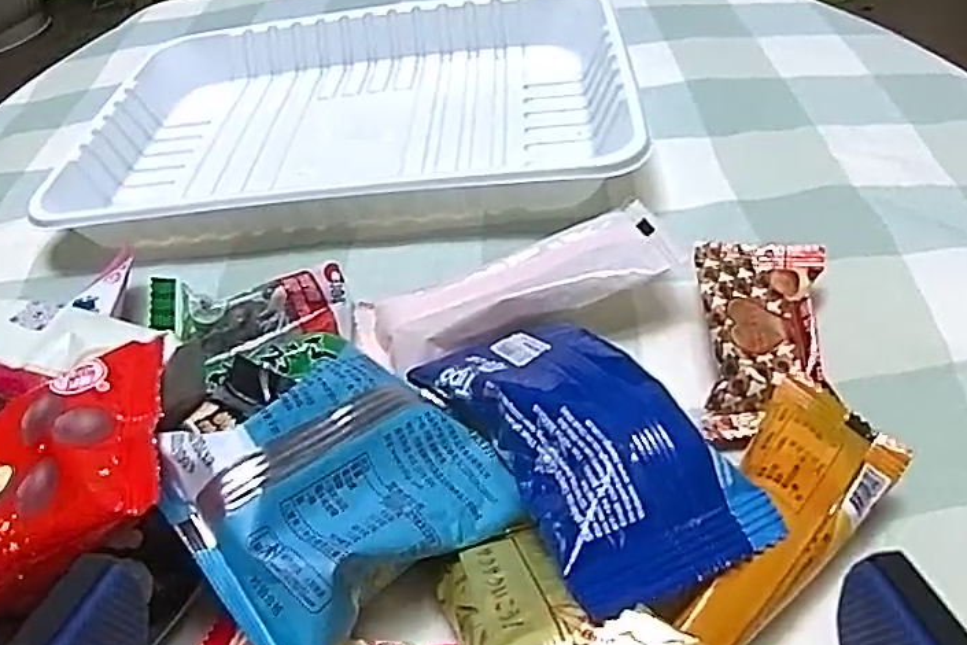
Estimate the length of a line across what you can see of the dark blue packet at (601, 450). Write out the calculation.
True size ≈ 4.4 cm
Endpoints: (526, 507), (673, 398)
Size in the image = √((673 − 526)² + (507 − 398)²) = 183 px
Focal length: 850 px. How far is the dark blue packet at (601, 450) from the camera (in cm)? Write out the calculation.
Depth = focal length × true size ÷ size in the image = 850 × 4.4 ÷ 183 = 20.4 cm
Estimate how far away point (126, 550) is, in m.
0.19
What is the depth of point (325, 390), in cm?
21.6
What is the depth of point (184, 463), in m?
0.19
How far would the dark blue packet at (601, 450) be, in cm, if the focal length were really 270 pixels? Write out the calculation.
Depth = focal length × true size ÷ size in the image = 270 × 4.4 ÷ 183 = 6.5 cm
